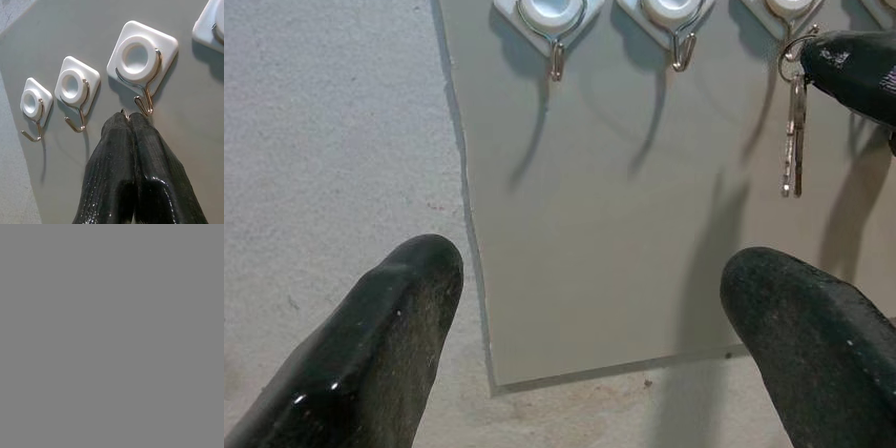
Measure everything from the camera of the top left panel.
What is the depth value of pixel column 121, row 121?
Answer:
8.5 centimeters
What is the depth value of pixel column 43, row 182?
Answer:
20.1 centimeters
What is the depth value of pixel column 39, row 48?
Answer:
17.4 centimeters
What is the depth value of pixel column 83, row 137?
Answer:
16.1 centimeters
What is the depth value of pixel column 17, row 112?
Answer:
21.0 centimeters
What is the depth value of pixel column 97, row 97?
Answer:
14.7 centimeters
